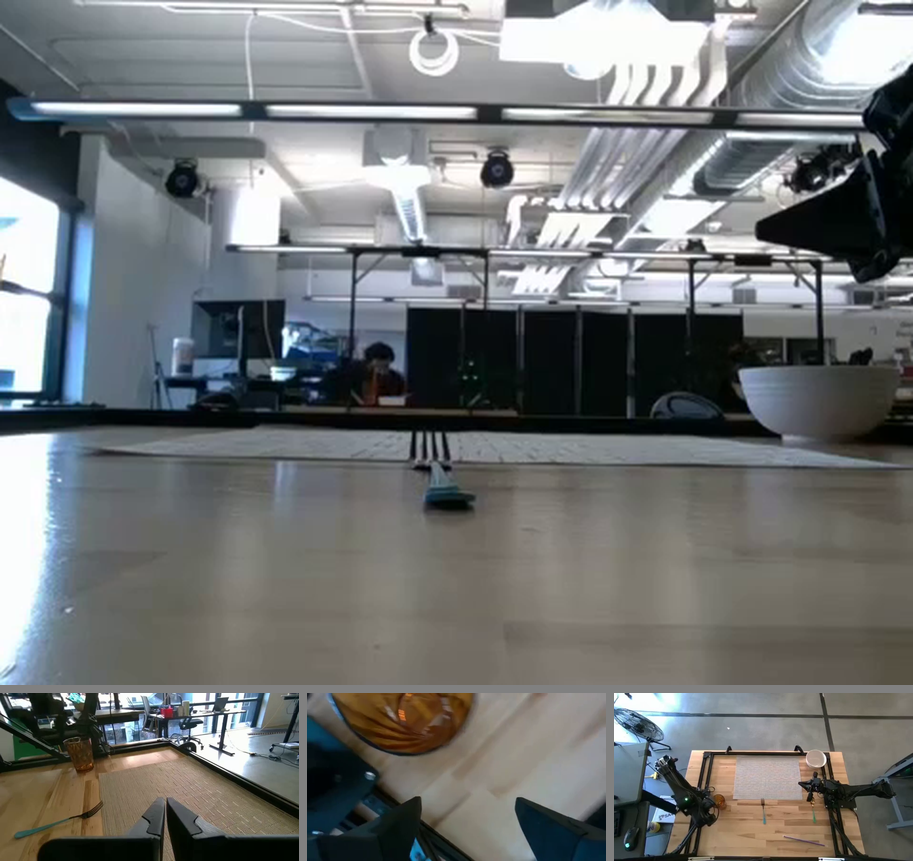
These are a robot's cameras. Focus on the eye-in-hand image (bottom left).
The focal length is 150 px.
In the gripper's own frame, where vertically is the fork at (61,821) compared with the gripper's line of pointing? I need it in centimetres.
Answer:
It's 14.4 centimeters down.
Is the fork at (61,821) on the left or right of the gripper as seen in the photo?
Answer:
Easy: left.
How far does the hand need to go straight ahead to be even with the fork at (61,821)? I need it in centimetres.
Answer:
17.2 centimeters ahead.
